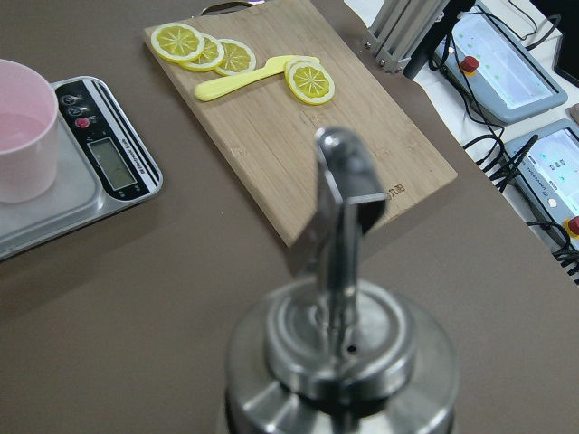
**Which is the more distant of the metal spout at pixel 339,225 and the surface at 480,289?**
surface at 480,289

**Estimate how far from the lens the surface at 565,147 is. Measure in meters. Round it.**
0.75

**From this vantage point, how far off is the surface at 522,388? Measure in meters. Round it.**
0.42

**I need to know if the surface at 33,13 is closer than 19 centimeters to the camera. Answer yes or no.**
No.

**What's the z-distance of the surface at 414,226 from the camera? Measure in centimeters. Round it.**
47

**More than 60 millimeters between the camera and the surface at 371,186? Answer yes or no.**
Yes.

